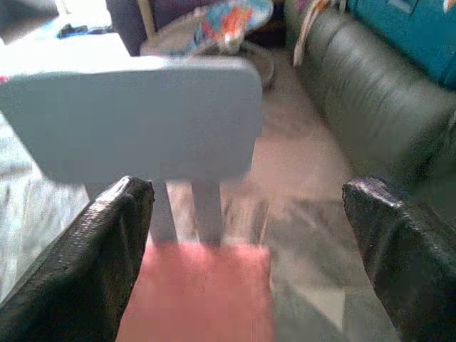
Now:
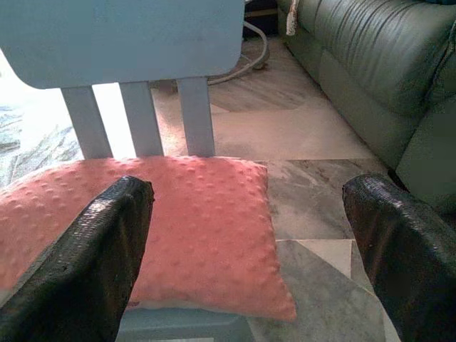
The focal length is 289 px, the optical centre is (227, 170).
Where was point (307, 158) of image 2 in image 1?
[308, 198]
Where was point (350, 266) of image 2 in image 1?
[342, 319]
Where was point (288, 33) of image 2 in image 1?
[295, 61]
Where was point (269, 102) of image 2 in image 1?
[274, 130]
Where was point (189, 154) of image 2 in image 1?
[199, 243]
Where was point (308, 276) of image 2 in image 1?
[303, 326]
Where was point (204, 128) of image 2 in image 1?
[213, 224]
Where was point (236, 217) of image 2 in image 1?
[241, 333]
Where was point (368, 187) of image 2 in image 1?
on the gripper
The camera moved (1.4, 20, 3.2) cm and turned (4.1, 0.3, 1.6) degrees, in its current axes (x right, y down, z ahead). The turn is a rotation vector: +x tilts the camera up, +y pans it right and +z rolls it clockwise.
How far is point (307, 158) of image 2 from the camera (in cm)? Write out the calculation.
In image 1: (308, 198)
Lens distortion: small
Corrected for the turn = (308, 198) rotated by (-4.1, -0.3, -1.6) degrees = (308, 217)
Shift in y = 217 - 158 = 59 px
Pixels from centre = 217 - 170 = 47 px
Depth = (focal length * move down - pixels from centre * move ahead) / shift = (289 * 20 - 47 * 3.2) / 59 = (5780 - 150.4) / 59 = 5629.6 / 59 = 95.4 cm
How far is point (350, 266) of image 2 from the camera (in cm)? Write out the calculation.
In image 1: (342, 319)
Lens distortion: small
Corrected for the turn = (342, 319) rotated by (-4.1, -0.3, -1.6) degrees = (349, 342)
Shift in y = 342 - 266 = 76 px
Pixels from centre = 342 - 170 = 172 px
Depth = (focal length * move down - pixels from centre * move ahead) / shift = (289 * 20 - 172 * 3.2) / 76 = (5780 - 550.4) / 76 = 5229.6 / 76 = 68.8 cm
